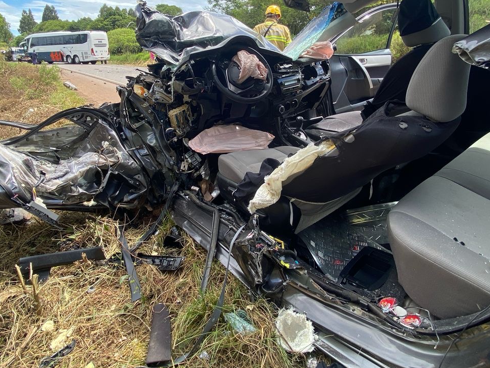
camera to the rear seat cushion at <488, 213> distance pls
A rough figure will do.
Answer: 125 centimeters
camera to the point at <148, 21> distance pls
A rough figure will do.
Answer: 182 centimeters
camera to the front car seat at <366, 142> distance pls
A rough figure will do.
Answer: 118 centimeters
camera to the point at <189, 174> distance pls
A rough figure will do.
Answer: 189 centimeters
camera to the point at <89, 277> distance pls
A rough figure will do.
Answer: 166 centimeters
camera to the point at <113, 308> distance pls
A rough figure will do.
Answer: 153 centimeters
